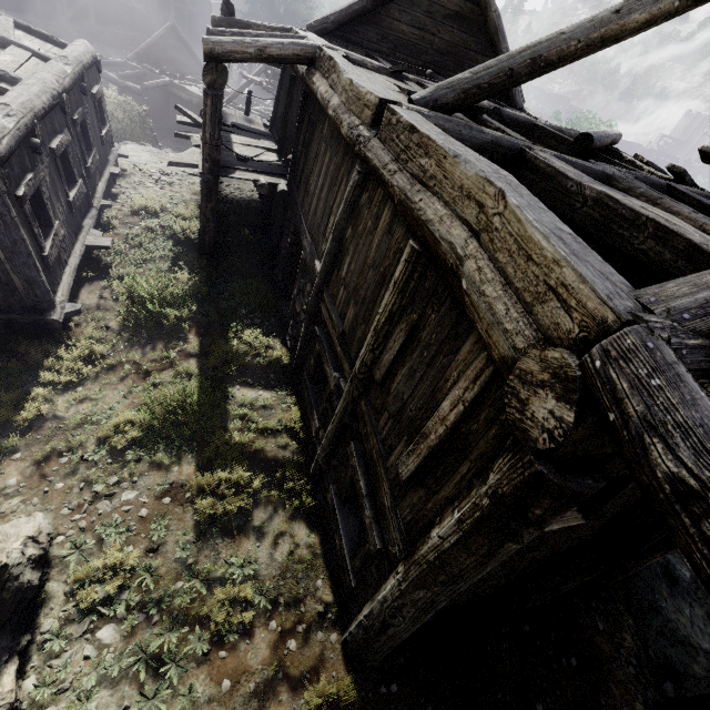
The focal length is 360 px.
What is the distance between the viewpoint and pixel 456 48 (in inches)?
485

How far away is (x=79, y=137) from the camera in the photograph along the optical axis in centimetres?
916

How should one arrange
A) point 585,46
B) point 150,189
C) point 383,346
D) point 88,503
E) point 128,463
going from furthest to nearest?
1. point 150,189
2. point 128,463
3. point 88,503
4. point 585,46
5. point 383,346

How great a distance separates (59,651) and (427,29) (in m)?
17.3

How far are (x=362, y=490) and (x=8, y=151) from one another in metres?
7.65

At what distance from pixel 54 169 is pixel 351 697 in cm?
1113

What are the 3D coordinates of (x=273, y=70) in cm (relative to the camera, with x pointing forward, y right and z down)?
(2600, -597, -2084)

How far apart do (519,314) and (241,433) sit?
587 cm

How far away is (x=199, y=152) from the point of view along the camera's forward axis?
32.5ft

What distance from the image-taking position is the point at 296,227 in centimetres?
888

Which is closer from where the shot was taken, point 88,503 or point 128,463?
point 88,503

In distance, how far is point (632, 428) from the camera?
1.70m

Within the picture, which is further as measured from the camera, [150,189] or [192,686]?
[150,189]

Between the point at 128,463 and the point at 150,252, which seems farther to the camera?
the point at 150,252

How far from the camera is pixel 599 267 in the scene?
2.25 meters

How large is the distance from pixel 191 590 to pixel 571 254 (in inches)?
237

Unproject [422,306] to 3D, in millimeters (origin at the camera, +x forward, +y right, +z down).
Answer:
(3648, 690, -496)

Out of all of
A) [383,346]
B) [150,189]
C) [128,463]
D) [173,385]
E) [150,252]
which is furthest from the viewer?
[150,189]

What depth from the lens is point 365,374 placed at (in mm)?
4711

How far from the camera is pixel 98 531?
512cm

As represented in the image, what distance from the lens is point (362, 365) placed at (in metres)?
4.71

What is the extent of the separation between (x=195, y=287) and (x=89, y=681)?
765cm

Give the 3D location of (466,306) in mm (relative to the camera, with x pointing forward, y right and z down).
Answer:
(2949, 926, -401)
